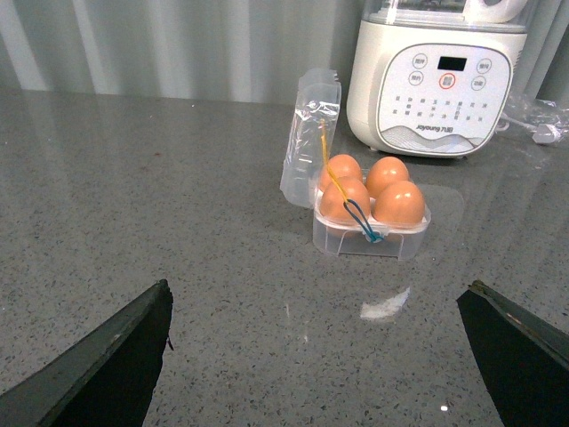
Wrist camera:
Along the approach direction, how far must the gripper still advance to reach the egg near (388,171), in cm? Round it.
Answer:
23 centimetres
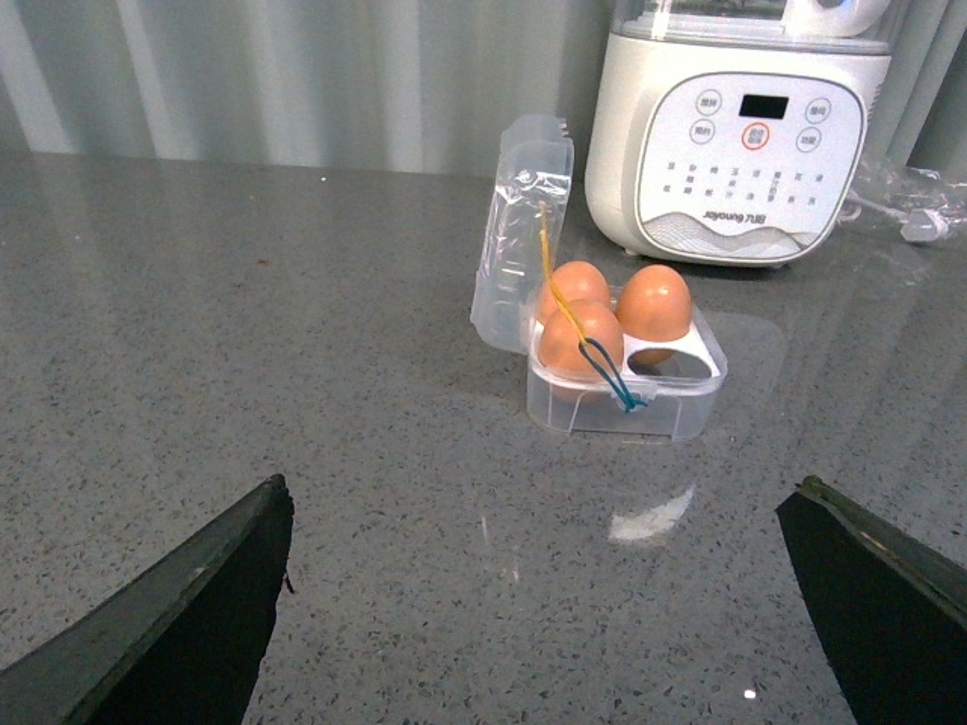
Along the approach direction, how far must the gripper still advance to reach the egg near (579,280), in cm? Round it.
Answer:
23 centimetres
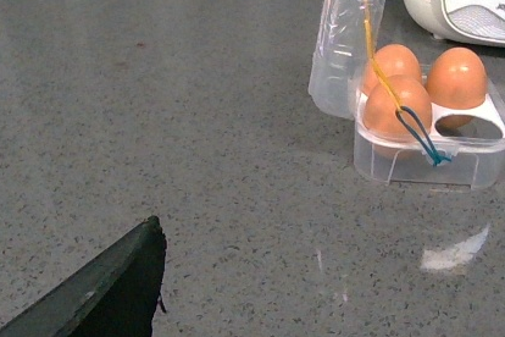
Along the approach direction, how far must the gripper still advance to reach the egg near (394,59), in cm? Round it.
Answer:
23 centimetres
